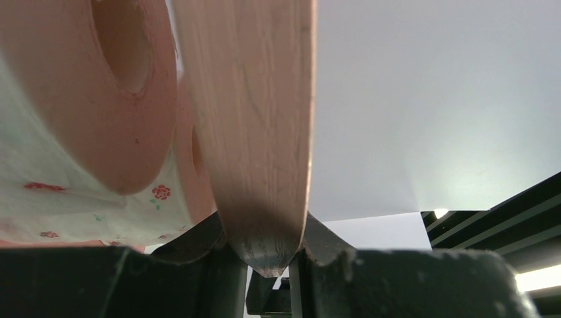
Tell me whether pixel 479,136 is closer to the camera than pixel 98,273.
no
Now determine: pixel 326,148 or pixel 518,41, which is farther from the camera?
pixel 326,148
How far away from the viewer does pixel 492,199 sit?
105.0 cm
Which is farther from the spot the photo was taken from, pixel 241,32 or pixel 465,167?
pixel 465,167
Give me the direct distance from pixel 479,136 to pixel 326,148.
37.1 cm
